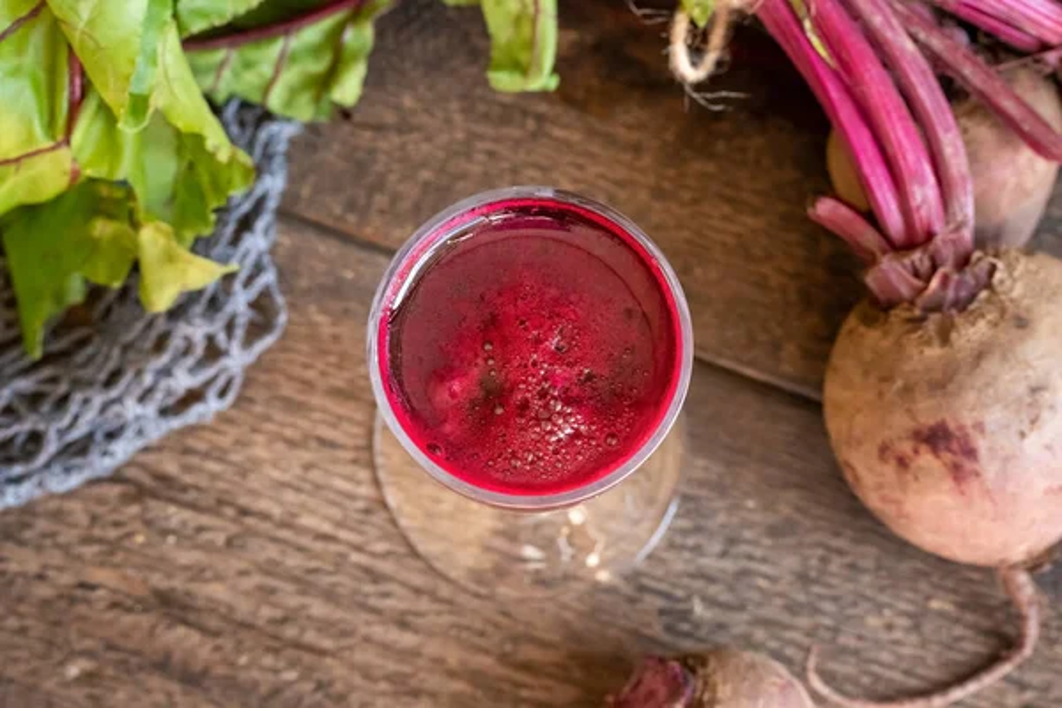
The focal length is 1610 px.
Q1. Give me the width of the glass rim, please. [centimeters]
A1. 7.0 centimeters

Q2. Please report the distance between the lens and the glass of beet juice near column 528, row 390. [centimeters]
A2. 35.3 centimeters

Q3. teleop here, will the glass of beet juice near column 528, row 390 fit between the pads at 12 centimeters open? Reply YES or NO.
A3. YES

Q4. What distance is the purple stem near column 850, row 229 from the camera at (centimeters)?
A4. 40.2 centimeters

